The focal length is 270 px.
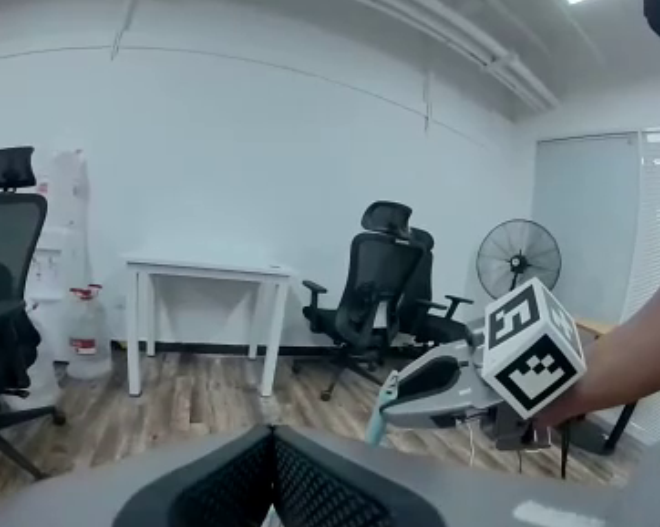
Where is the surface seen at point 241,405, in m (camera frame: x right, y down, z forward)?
(-0.447, 0.757, 1.288)

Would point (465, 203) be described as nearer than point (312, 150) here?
No

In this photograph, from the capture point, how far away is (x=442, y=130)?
7.633ft

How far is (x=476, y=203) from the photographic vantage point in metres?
2.592

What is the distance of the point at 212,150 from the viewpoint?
5.198 feet

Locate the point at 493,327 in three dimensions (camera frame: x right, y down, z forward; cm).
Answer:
(14.8, 5.3, 23.6)

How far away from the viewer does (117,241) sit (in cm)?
139.5

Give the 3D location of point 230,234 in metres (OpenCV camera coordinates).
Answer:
(-0.630, -0.199, 1.701)

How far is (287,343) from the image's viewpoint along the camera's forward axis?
1.975 m

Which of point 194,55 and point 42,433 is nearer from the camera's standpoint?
point 42,433

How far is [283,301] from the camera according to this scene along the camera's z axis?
1372mm

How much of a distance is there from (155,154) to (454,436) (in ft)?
7.996

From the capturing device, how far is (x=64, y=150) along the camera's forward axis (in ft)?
3.568

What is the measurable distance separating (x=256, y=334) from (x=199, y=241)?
75.3 centimetres

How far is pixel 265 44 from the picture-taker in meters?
1.635

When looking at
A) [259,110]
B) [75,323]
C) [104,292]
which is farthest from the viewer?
[259,110]

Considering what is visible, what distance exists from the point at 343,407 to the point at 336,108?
6.486 ft

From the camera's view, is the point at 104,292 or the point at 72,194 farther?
the point at 104,292

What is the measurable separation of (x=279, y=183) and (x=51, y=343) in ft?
5.789

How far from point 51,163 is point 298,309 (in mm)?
1832

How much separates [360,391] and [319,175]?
4.826 feet

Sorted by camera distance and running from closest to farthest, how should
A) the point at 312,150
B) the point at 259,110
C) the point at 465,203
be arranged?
the point at 259,110 → the point at 312,150 → the point at 465,203

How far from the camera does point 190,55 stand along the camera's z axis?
1440 millimetres
